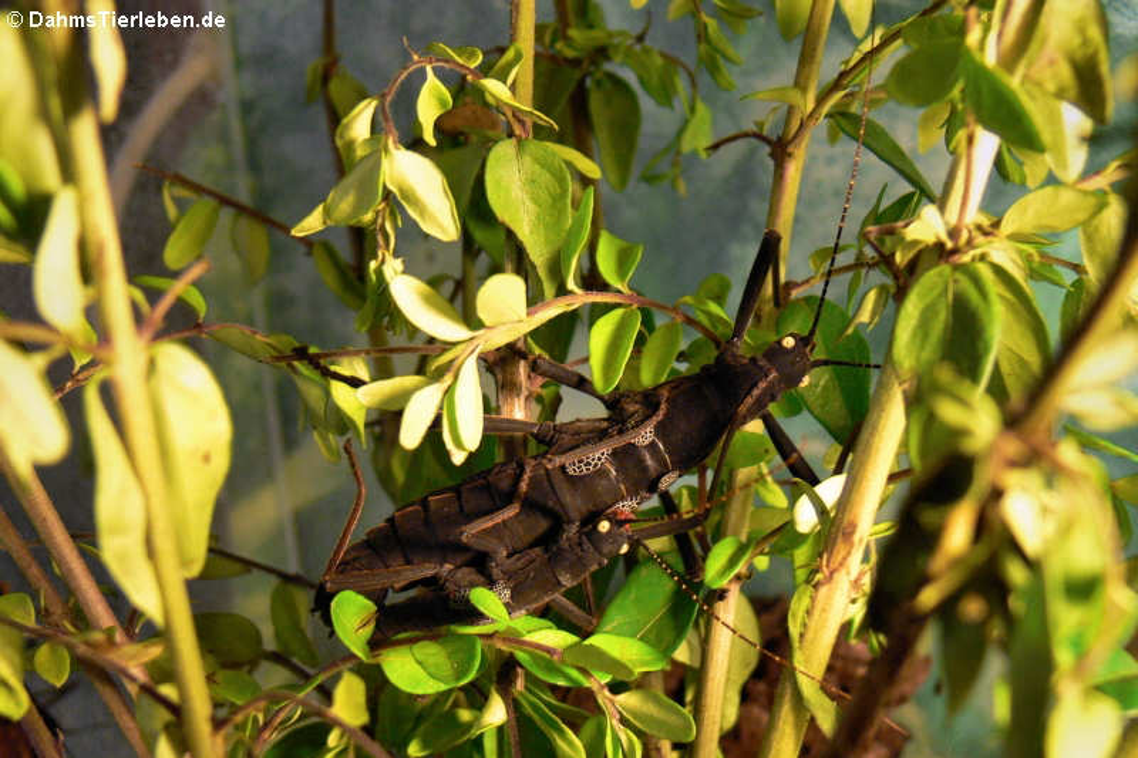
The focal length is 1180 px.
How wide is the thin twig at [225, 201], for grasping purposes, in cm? 0.1 centimetres.
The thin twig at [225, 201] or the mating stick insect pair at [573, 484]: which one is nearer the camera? The mating stick insect pair.
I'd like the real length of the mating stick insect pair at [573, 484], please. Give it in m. 0.051 metres.
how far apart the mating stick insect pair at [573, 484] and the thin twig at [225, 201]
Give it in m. 0.052 metres.
